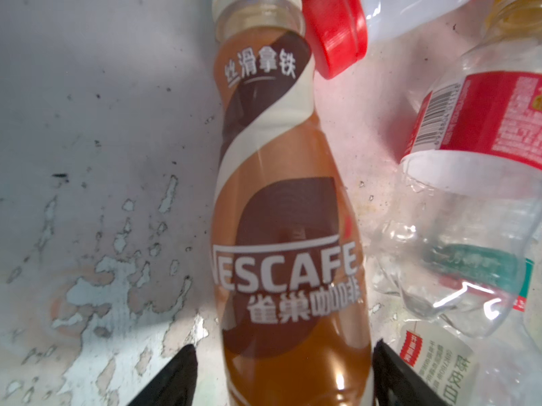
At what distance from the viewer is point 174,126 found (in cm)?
10.4

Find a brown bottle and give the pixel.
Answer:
(284, 229)

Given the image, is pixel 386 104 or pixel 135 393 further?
pixel 386 104

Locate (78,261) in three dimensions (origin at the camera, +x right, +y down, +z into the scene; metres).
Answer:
(-0.080, 0.023, 0.098)

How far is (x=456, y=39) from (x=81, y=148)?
0.669ft

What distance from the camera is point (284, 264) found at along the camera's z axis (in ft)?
0.202

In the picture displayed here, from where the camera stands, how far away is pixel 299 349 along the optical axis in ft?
0.193

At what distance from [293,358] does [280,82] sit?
78 millimetres

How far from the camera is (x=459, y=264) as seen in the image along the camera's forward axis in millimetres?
92

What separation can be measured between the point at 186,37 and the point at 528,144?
138mm

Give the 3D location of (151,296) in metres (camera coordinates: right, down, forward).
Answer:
(-0.055, 0.041, 0.107)

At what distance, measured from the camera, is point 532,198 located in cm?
8.5

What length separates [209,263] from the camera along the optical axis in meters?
0.113

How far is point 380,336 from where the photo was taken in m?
0.148

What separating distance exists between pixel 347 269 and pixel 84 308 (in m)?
0.112

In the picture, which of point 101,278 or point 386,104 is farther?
point 386,104

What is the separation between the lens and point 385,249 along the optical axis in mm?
141
